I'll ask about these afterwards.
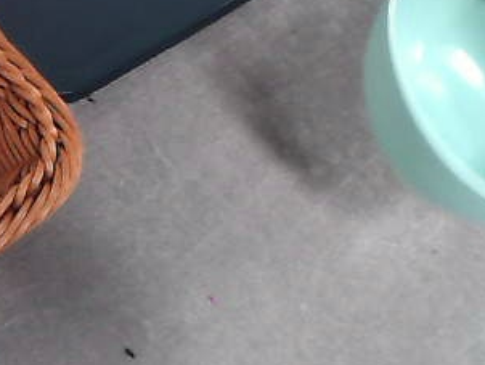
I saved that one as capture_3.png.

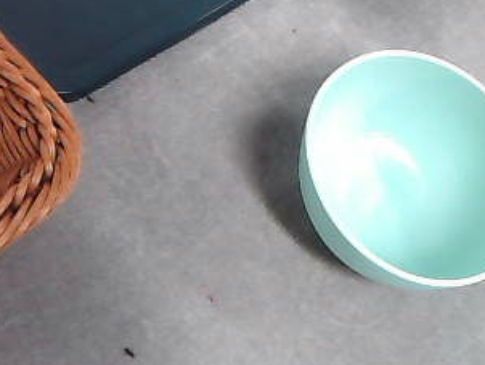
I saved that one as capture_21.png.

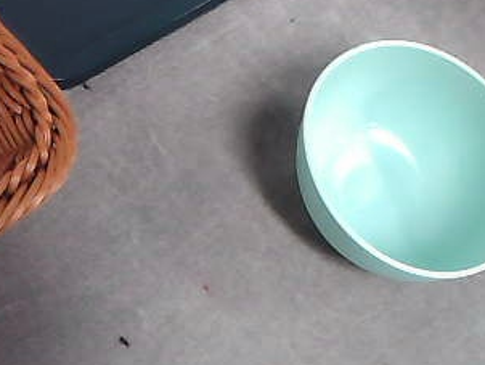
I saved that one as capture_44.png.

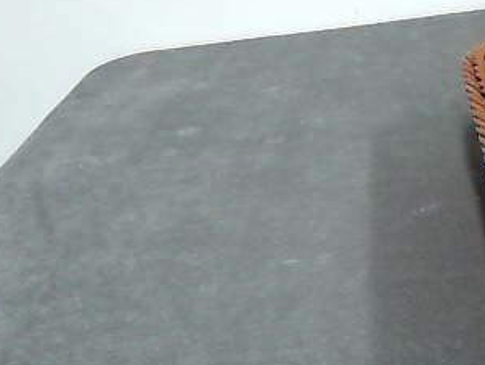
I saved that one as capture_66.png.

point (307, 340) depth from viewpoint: 316 mm
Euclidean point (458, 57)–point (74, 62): 386 mm
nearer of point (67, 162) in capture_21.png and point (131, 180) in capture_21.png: point (67, 162) in capture_21.png
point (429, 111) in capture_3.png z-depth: 364 mm
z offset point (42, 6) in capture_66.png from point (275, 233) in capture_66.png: 356 mm
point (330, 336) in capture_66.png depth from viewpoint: 315 mm
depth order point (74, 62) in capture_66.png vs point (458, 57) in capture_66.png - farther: point (74, 62) in capture_66.png
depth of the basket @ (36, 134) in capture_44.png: 280 mm
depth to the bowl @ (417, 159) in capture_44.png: 390 mm
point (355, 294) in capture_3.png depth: 356 mm
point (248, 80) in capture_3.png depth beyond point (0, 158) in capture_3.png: 87 mm
